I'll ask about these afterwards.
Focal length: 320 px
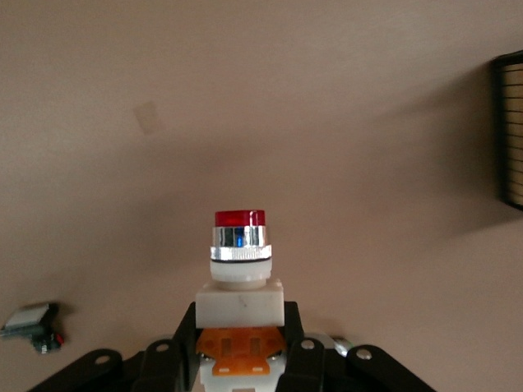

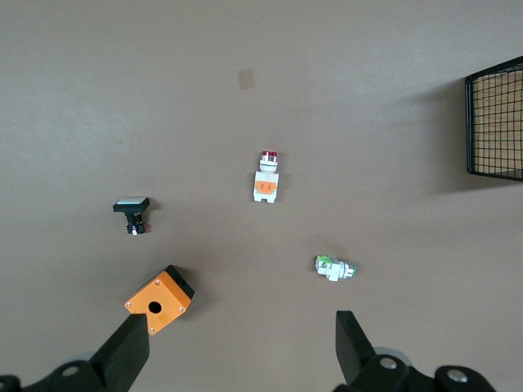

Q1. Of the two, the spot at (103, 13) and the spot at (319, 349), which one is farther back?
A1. the spot at (319, 349)

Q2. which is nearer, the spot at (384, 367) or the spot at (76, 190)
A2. the spot at (384, 367)

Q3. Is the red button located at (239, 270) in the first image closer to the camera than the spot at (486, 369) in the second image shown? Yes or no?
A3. yes

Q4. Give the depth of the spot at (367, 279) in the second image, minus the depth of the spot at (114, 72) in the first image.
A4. 10 in

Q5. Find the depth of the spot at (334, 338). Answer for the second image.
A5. 23 in

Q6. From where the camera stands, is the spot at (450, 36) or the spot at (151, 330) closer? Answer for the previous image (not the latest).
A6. the spot at (450, 36)

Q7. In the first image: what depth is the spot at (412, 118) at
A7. 13 in

